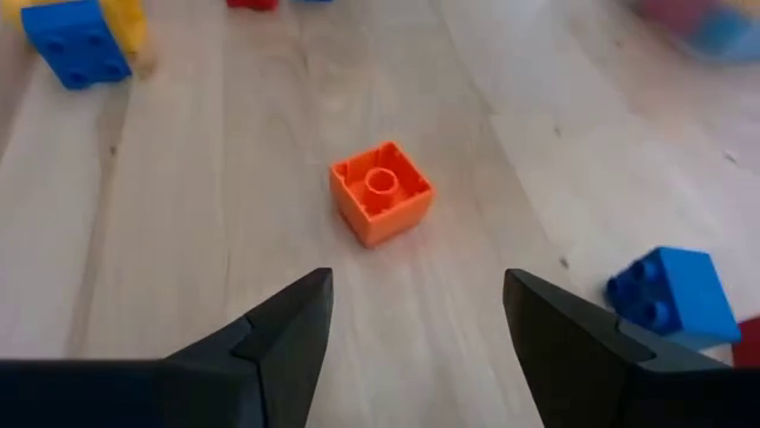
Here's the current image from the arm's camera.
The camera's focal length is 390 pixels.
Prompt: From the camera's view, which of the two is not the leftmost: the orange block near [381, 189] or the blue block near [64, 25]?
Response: the orange block

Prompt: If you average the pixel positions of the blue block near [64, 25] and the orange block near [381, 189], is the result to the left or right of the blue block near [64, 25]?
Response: right

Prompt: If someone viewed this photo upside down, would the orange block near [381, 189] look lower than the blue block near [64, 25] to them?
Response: no

